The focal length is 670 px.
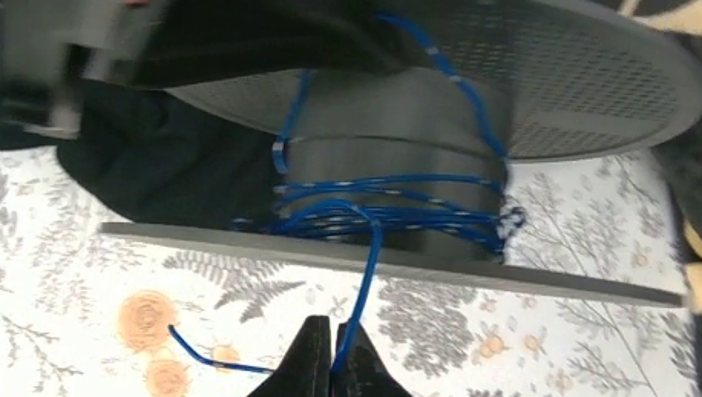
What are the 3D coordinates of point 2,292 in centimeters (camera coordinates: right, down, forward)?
(-22.8, 6.1, 42.3)

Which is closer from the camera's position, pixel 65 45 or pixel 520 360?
pixel 65 45

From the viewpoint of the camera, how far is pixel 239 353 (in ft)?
1.386

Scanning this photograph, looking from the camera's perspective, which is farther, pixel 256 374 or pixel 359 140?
pixel 256 374

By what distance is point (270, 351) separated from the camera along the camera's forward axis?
424 mm

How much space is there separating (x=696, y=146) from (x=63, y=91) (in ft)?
1.165

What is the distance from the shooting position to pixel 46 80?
0.133 m

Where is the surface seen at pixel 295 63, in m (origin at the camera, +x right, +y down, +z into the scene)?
(-0.015, -0.036, 0.184)

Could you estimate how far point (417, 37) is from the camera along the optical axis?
0.607 ft

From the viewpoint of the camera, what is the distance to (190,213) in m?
0.413

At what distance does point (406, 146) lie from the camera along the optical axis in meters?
0.205

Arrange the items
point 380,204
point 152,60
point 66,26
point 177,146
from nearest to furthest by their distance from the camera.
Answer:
point 66,26
point 152,60
point 380,204
point 177,146

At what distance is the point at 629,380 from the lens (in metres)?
0.432

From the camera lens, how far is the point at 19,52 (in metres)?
0.124

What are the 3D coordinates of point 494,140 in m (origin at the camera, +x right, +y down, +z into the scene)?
(0.046, -0.018, 0.217)

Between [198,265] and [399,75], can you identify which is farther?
[198,265]

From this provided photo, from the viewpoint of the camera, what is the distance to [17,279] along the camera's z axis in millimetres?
426

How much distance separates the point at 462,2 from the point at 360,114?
2.17 inches

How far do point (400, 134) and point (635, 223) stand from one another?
314mm

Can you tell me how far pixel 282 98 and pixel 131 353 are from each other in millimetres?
241

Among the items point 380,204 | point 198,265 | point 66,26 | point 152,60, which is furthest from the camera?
point 198,265

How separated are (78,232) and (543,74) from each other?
1.112 ft

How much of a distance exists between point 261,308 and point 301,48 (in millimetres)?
284
